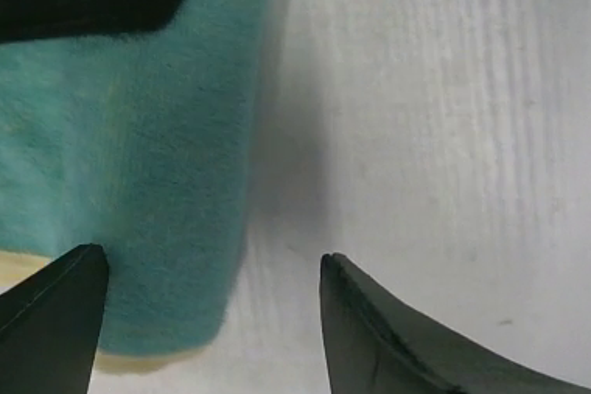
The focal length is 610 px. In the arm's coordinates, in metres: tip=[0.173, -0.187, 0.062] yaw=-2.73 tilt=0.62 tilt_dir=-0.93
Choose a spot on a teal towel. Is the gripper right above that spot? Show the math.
Teal towel: at (103, 140)
Where the gripper would land: (224, 237)
Error right in the image ≈ -0.031 m
Error up in the image ≈ 0.027 m
Image right, in the arm's axes = (cos(yaw), sin(yaw)) = (cos(-2.73), sin(-2.73)) = (-0.916, -0.400)
Image up, in the arm's axes = (-sin(yaw), cos(yaw)) = (0.400, -0.916)
Move = error right × image right + error up × image up = -0.031 × (-0.916, -0.400) + 0.027 × (0.400, -0.916) = (0.039, -0.012) m
New position = tip + move = (0.173, -0.187) + (0.039, -0.012) = (0.212, -0.199) m
Distance to move = √(0.039² + (-0.012)²) = 0.041 m
Lined up (within 0.02 m)? 0.041 ≥ 0.02, so no
